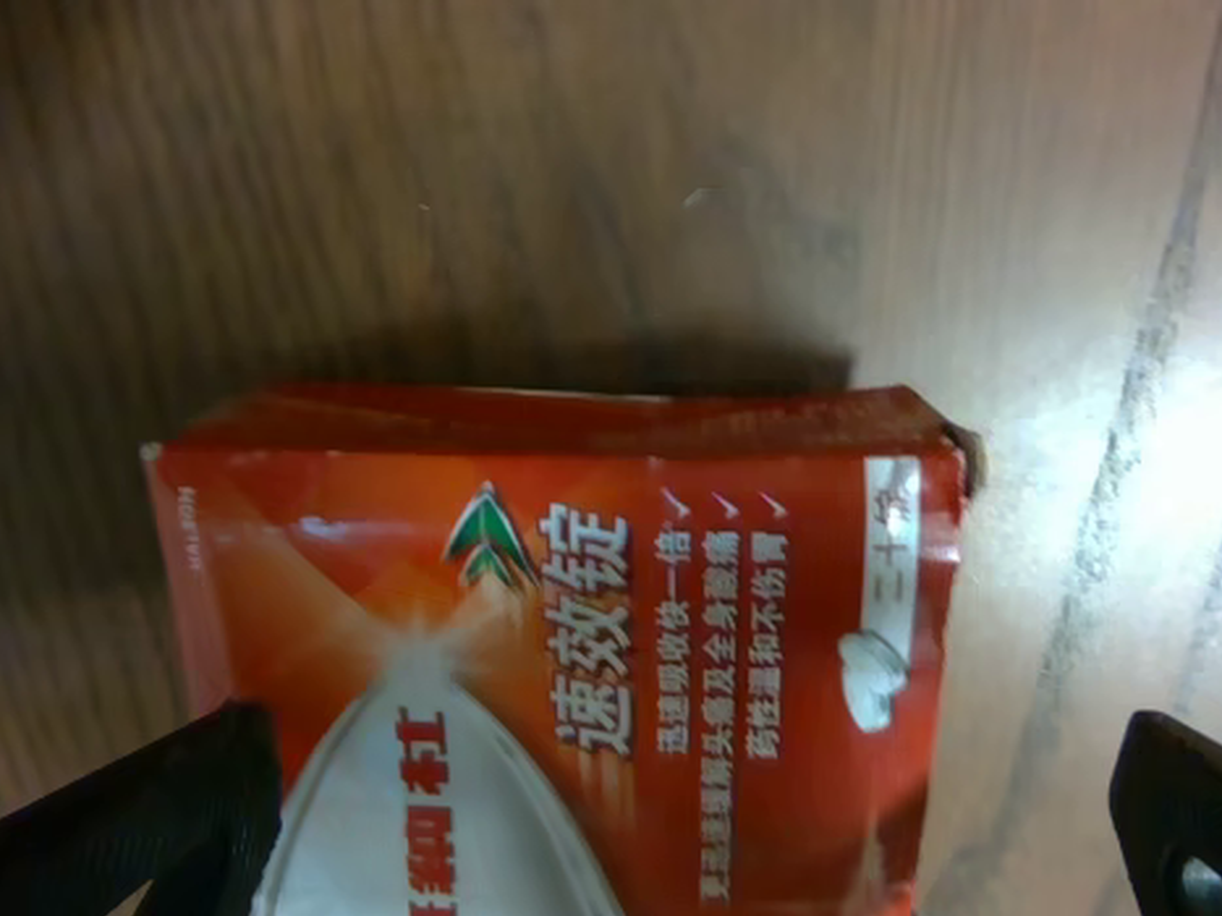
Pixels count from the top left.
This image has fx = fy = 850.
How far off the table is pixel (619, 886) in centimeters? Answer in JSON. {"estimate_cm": 3.5}
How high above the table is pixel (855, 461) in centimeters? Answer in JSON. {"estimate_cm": 3.4}
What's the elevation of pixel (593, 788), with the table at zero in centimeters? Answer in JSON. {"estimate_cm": 3.5}
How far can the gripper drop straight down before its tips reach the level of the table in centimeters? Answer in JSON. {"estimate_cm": 3.7}
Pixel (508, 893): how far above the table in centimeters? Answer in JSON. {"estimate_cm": 3.4}
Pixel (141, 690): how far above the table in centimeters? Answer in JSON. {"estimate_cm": 0.0}
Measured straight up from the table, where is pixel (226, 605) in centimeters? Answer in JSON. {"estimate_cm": 3.2}
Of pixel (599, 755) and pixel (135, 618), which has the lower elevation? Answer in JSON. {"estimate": "pixel (135, 618)"}
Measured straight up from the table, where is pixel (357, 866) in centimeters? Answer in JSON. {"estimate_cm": 3.3}
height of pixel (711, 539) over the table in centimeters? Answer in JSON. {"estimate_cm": 3.5}
